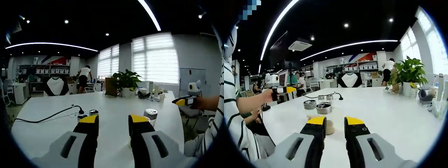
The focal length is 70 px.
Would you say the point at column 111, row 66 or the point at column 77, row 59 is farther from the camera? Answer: The point at column 77, row 59.
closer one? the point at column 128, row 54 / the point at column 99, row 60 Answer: The point at column 128, row 54.
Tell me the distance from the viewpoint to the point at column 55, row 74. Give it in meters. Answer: 3.39 m.
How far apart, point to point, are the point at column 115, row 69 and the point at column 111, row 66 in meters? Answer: 0.33 m.
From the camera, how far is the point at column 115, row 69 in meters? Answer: 3.37 m.
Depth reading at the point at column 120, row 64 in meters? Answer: 3.05 m.
